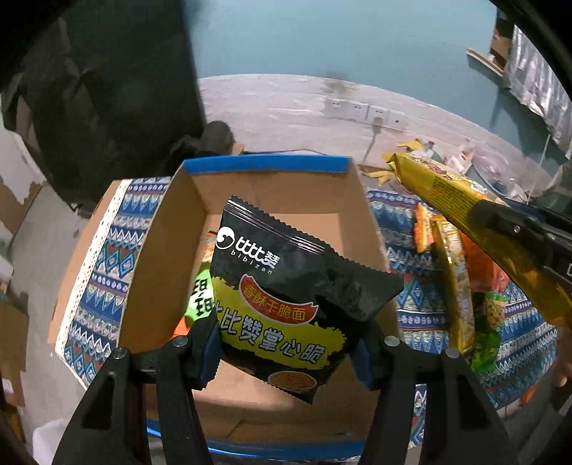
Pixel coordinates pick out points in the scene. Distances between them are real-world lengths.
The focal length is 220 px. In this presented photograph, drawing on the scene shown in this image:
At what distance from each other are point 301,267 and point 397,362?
53 mm

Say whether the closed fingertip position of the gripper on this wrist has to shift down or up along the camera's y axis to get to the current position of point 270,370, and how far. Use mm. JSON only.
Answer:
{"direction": "down", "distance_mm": 27}

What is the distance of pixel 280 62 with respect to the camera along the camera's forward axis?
0.583 meters

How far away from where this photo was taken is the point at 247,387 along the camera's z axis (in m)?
0.207

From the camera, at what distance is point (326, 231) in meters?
0.323

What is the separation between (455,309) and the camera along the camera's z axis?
22.4cm

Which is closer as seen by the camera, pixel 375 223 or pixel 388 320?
pixel 388 320

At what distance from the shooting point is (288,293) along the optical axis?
0.083 m

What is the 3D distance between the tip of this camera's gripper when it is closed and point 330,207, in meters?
0.223

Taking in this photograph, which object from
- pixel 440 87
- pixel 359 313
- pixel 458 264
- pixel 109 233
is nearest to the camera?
pixel 359 313

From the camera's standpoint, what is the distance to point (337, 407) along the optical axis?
7.48 inches

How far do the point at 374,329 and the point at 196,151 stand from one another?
81.1 cm

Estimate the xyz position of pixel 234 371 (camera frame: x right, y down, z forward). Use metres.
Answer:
(-0.058, 0.151, 0.217)

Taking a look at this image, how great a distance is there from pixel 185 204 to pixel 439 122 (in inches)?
37.67

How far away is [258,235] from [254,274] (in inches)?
0.66

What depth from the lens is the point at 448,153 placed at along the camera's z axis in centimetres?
73.1

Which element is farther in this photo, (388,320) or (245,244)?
(388,320)

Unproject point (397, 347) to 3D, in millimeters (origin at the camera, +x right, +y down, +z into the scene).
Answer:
(44, 41, 69)

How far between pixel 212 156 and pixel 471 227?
775 mm

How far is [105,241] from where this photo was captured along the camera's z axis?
0.313m

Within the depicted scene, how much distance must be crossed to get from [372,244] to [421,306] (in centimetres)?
15.2

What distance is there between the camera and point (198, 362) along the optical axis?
0.221 ft

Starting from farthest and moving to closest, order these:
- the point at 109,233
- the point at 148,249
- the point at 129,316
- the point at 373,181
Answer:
the point at 373,181
the point at 109,233
the point at 148,249
the point at 129,316

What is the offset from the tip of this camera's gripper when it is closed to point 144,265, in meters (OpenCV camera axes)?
(-0.137, -0.011, 0.051)

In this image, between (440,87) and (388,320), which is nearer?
(388,320)

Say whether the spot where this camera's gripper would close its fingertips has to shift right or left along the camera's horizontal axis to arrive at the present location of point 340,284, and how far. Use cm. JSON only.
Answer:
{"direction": "right", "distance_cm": 2.3}

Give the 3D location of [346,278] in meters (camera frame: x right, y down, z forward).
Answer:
(0.025, 0.015, 0.087)
